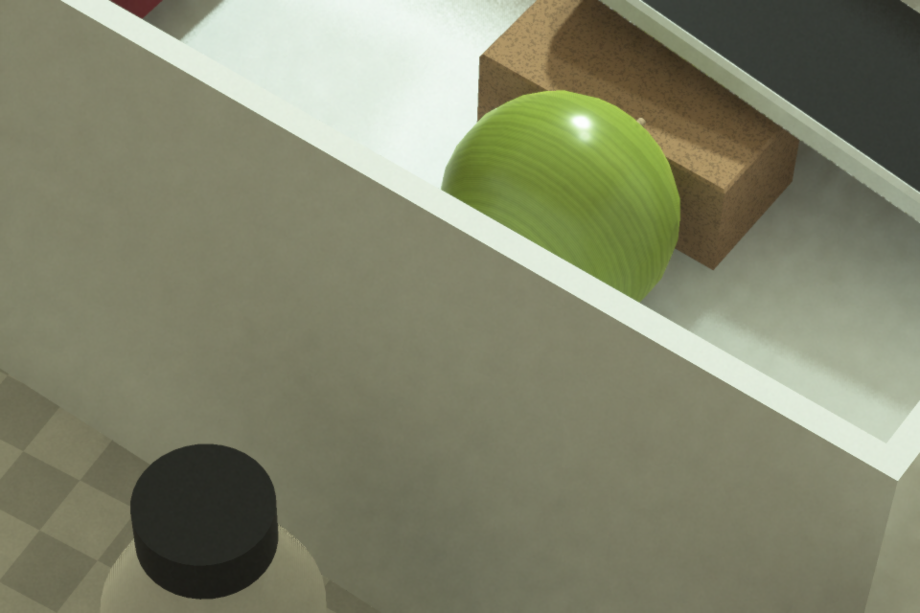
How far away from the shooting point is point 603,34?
0.78 m

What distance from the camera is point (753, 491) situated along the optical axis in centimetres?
56.4

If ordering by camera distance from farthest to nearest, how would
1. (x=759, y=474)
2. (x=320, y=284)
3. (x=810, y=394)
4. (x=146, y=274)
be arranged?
(x=810, y=394) → (x=146, y=274) → (x=320, y=284) → (x=759, y=474)

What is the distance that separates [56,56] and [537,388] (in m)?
0.13

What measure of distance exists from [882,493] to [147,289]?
209 mm

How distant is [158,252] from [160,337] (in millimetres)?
35

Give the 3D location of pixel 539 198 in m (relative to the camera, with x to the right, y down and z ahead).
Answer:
(0.020, -0.027, 0.708)

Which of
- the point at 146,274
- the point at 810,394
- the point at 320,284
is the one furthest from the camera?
the point at 810,394

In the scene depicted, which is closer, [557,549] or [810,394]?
[557,549]

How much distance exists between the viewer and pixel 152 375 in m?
0.70

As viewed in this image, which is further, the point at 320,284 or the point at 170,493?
the point at 320,284

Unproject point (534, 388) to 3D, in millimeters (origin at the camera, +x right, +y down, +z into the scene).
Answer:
(16, 17, 589)

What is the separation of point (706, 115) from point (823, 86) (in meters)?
0.03

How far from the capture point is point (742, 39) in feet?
2.51

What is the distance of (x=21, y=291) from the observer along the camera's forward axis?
0.71 meters

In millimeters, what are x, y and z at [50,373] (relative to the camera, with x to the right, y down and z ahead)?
(-108, 18, 735)

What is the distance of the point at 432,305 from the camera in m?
0.59

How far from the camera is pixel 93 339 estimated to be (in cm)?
70.5

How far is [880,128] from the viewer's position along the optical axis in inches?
29.67

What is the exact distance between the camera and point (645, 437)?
22.64 inches

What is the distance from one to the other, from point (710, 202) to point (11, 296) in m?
0.19

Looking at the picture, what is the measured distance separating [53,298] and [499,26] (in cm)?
18.8
